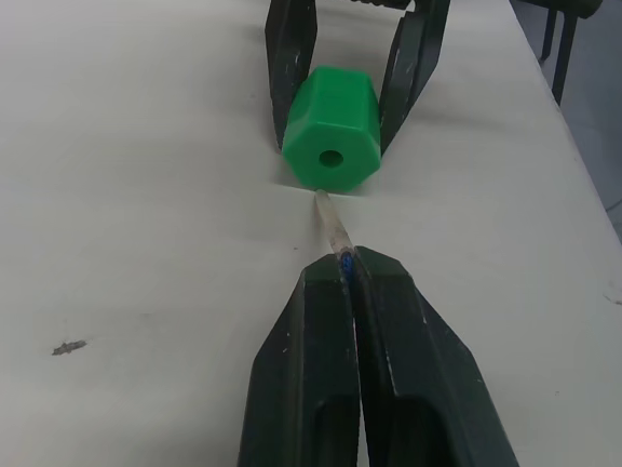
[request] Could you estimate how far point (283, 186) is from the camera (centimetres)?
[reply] ~14.4cm
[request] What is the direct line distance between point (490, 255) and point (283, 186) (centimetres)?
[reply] ~7.1cm
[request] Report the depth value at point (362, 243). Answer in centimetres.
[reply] ~13.4cm
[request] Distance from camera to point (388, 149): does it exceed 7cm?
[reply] yes
